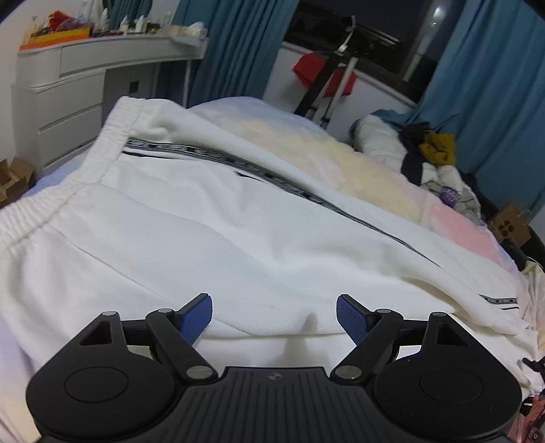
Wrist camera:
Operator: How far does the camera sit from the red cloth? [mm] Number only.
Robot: 1264
